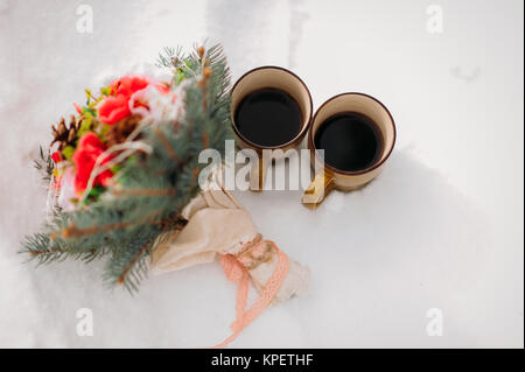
Give me a length estimate for the beige mug at (273, 83). Measure in centimetres. No need to be exact. Leave out the unit.
15
Tell me the width of the green foliage at (146, 181) in the real world. Measure in centimetres. No need to be exact. Leave out the unit.
14
width of the beige mug at (273, 83) in centimetres? No need to be exact. Leave out the unit.
9
What's the minimum gripper opening that fits around the ribbon bow at (242, 279) in centimetres? No need to be exact. Leave out the unit.
7
Hey, how wide's the bouquet at (155, 186) in centimetres? No need to be exact. Leave out the unit.
27
I want to know how far the green foliage at (146, 181) is from the camera. Measure in centimetres. No need to be exact. Leave out the unit.
49
